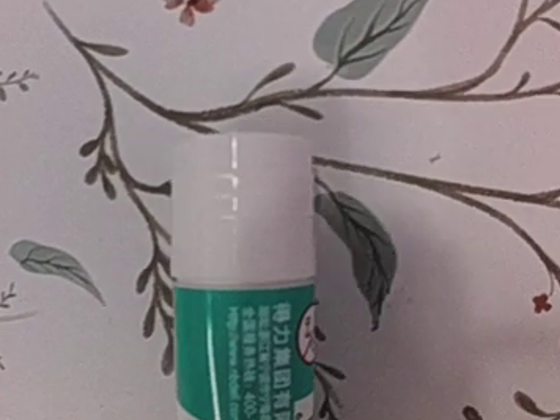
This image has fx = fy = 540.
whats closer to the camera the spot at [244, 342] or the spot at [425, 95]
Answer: the spot at [244, 342]
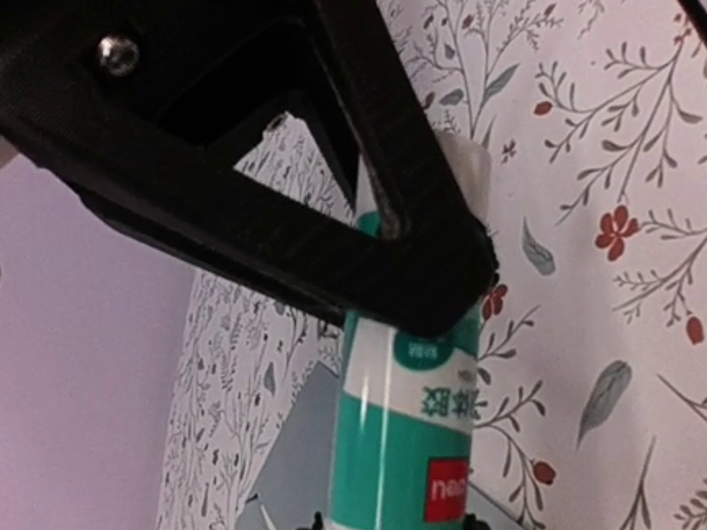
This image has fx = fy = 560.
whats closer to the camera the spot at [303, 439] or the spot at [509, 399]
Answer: the spot at [509, 399]
